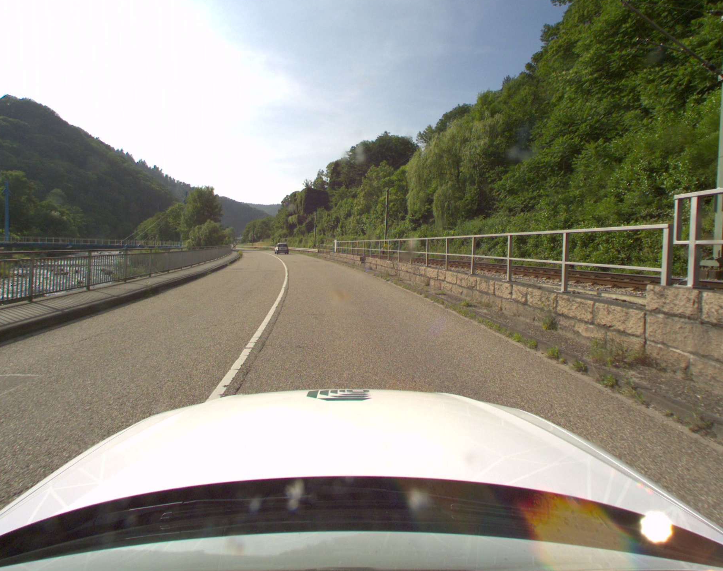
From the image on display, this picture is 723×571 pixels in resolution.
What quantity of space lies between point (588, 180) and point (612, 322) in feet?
63.2

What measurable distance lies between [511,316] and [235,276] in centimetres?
1453

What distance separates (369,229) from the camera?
58.4m

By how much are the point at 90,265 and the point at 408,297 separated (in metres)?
9.60

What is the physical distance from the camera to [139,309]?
9.41 meters

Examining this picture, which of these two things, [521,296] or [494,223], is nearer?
[521,296]

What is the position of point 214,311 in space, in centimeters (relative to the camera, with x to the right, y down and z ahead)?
(-353, 61, 899)

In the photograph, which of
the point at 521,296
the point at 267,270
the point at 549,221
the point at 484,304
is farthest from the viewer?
the point at 267,270

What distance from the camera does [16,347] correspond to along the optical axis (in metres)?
5.87

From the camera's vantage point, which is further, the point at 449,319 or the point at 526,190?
the point at 526,190

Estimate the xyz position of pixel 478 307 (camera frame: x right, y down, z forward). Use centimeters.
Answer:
(253, 45, 873)

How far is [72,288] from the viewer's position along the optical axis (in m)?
10.3

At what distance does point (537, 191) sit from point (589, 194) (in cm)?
420

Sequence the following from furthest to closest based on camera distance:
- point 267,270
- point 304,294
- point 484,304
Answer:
point 267,270
point 304,294
point 484,304

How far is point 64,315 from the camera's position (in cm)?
769

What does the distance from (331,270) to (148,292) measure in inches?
446

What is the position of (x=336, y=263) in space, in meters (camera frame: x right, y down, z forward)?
(-2.00, -1.67, 28.80)

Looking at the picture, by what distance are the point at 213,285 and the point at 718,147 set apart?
20163 mm

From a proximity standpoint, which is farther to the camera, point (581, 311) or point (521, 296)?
point (521, 296)

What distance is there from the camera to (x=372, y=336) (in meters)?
6.49

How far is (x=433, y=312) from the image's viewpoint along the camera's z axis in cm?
874

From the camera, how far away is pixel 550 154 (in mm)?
25499

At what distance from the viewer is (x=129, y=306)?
31.7 ft
